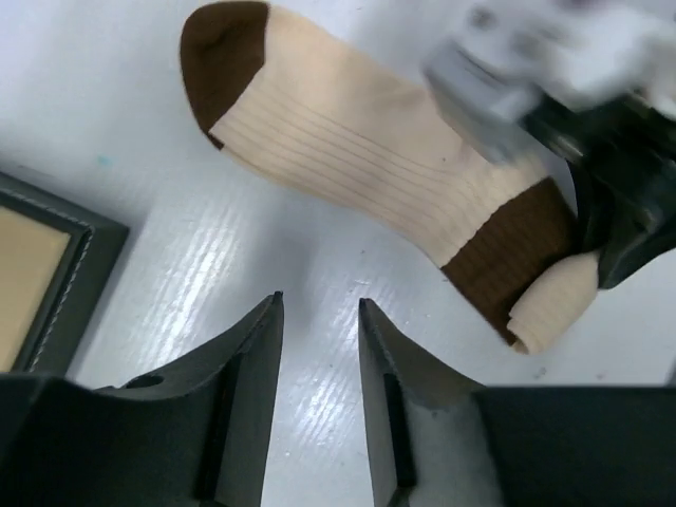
Query: Is the beige sock at [320, 120] less than 9 centimetres from the gripper's fingertips?
Result: No
